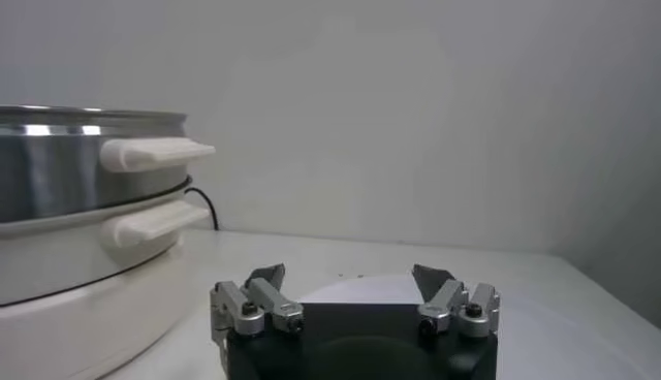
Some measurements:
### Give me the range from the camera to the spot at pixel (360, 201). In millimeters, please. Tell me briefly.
About 615 mm from the camera.

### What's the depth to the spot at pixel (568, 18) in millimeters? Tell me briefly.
I'd say 512 mm.

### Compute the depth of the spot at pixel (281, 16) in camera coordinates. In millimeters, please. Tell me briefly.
It's roughly 574 mm from the lens.

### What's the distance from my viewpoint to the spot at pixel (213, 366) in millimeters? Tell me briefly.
I'd estimate 306 mm.

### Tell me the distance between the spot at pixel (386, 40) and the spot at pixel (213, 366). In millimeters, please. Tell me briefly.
Roughly 513 mm in a straight line.

